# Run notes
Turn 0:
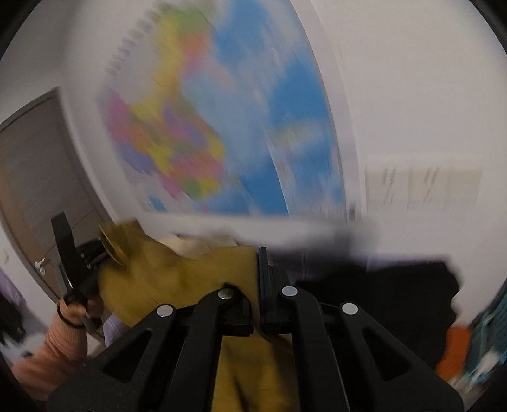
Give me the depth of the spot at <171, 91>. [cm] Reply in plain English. Approximately 38.1 centimetres.
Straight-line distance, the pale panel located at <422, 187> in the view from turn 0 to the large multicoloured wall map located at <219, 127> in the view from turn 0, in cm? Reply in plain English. Looks like 40.8 centimetres.
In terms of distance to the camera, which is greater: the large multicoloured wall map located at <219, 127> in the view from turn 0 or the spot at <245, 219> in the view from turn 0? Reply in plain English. The spot at <245, 219> in the view from turn 0 is the farther one.
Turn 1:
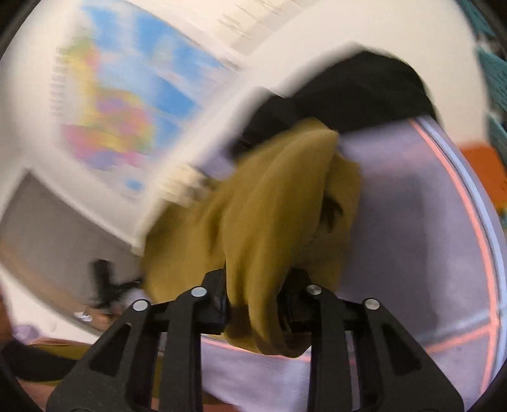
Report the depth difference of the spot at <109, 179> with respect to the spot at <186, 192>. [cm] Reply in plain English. by 27.3 centimetres
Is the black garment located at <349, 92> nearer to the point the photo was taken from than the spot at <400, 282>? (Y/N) N
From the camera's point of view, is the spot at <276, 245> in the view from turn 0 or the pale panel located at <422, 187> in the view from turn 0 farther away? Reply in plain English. I'd go with the spot at <276, 245> in the view from turn 0.
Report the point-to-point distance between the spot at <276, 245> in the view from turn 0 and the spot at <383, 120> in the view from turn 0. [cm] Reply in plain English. About 38.5 centimetres apart.
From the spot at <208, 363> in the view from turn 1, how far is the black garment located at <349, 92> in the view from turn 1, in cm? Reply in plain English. Looks like 39.1 centimetres.
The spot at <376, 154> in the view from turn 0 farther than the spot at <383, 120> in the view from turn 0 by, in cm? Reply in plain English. It's 3.5 centimetres farther away.
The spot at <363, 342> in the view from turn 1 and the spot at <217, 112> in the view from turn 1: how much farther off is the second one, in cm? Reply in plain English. 40.1 centimetres.
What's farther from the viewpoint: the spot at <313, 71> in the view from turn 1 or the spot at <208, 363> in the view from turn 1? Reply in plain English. Farther: the spot at <313, 71> in the view from turn 1
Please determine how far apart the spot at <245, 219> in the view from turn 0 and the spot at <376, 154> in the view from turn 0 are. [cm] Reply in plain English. 34.9 centimetres or so.
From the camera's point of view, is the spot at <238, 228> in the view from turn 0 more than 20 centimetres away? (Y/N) Y
